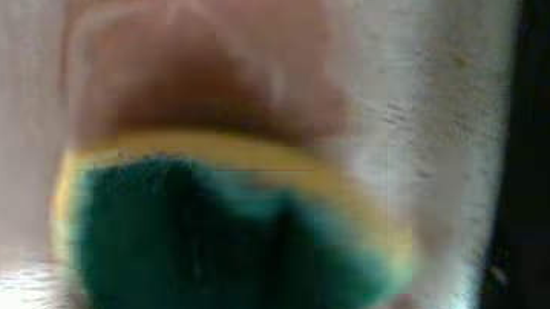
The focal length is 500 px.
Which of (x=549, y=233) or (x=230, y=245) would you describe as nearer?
(x=230, y=245)

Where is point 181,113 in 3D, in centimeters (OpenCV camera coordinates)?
(-1.9, -0.8, 9.7)

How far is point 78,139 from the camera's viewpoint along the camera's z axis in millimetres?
97

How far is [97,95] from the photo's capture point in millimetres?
96

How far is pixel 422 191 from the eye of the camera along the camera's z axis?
11.6 centimetres

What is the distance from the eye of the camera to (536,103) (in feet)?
0.384

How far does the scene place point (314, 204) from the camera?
10.3 cm

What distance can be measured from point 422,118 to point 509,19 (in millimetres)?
28

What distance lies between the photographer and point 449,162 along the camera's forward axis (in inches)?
4.55

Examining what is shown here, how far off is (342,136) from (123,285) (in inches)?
2.09

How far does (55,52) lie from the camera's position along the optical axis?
99 millimetres

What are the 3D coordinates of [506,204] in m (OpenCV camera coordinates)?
(0.052, 0.011, 0.120)

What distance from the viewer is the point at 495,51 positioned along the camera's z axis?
0.369ft

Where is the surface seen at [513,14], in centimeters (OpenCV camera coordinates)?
(5.1, -3.0, 11.2)

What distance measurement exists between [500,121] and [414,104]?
2.0cm

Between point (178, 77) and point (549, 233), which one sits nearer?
point (178, 77)

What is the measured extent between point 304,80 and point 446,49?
0.107 feet

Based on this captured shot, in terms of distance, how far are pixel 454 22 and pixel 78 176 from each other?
8.5cm

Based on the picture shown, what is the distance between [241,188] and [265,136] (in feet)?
0.038

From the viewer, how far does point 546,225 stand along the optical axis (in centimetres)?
12.3
